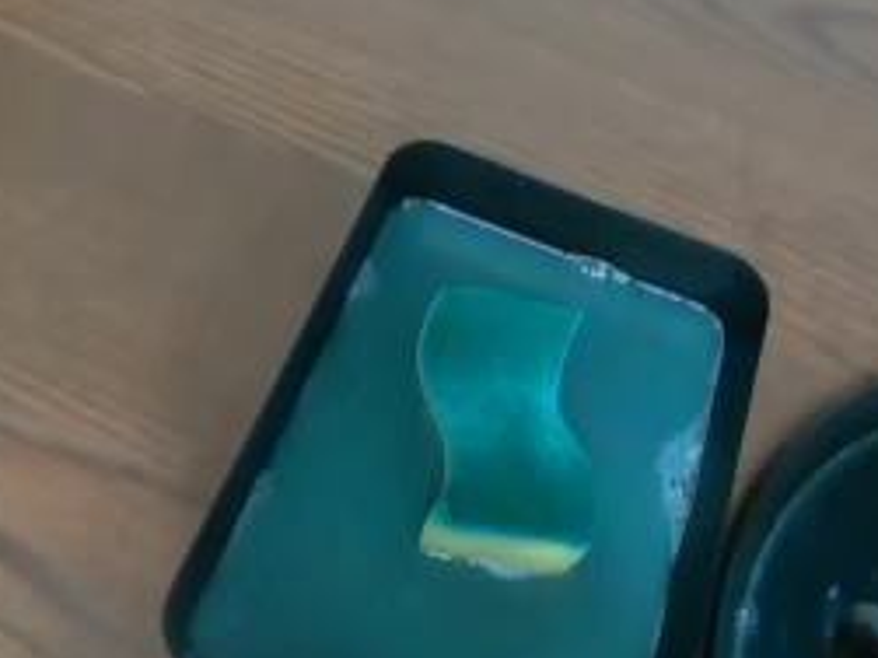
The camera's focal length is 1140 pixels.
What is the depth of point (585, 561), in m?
0.468
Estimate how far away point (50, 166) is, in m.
0.551
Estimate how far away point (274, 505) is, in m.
0.465
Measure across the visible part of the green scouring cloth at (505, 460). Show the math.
Real size ≈ 12.2 cm
Opposite edges: (502, 291), (508, 567)
Apparent size = sqrt((508 - 502)^2 + (567 - 291)^2) = 276 px
